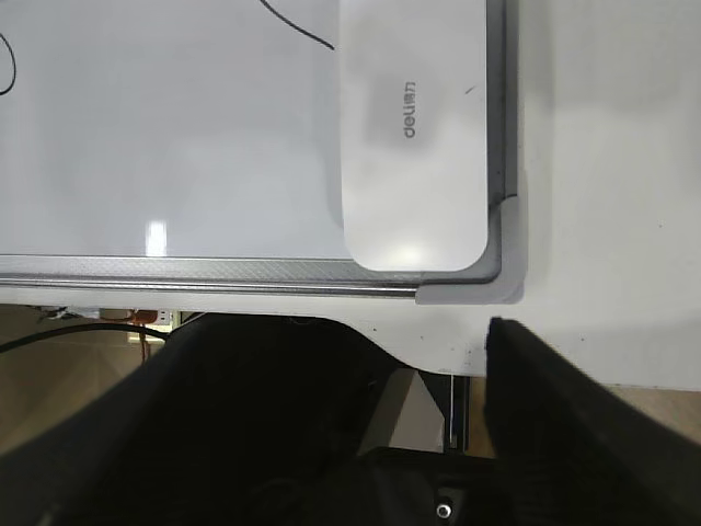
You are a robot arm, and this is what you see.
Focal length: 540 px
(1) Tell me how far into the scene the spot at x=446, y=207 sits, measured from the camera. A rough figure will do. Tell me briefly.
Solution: I'd estimate 9 inches.
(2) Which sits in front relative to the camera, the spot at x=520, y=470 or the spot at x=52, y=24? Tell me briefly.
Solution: The spot at x=520, y=470 is the nearer one.
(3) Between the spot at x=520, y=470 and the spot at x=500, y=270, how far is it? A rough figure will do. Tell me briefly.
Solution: ~6 inches
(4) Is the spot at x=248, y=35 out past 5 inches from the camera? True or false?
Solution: true
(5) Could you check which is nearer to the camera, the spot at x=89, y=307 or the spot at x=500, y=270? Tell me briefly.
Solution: Pretty sure it's the spot at x=500, y=270.
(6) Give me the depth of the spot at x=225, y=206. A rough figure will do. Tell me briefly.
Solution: Maybe 11 inches.
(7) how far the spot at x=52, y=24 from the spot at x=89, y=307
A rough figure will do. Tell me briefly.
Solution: Straight line: 6 inches.
